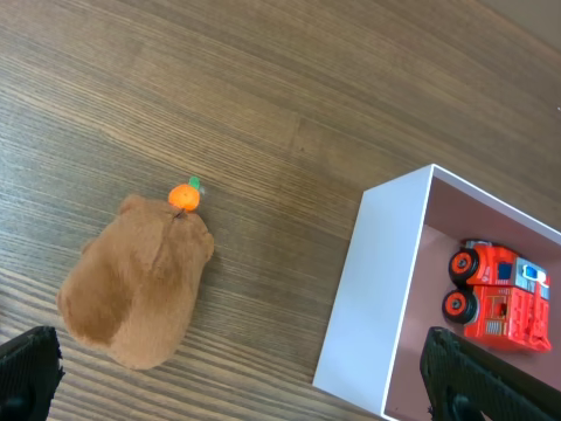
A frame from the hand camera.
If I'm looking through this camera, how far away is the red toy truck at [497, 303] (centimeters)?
33.7
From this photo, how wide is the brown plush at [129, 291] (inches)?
3.1
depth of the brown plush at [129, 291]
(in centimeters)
21.8
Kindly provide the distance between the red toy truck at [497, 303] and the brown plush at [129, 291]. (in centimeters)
31.8
